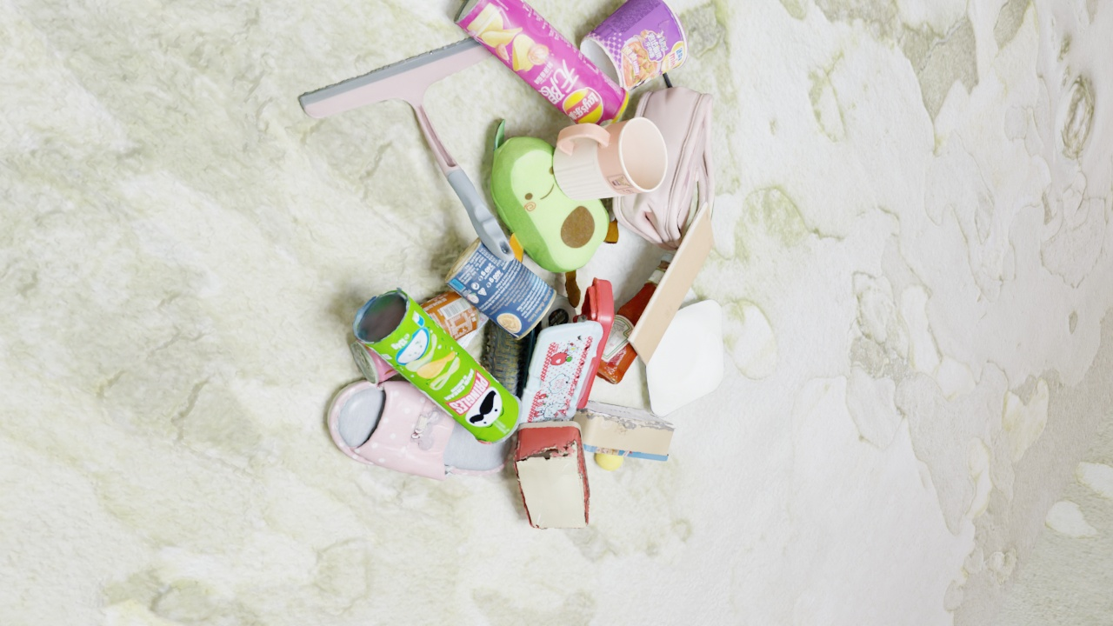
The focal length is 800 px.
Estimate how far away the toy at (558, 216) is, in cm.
99.1
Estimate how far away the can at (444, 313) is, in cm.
93.3
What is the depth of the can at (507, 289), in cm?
92.5
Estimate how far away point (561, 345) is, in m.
0.96
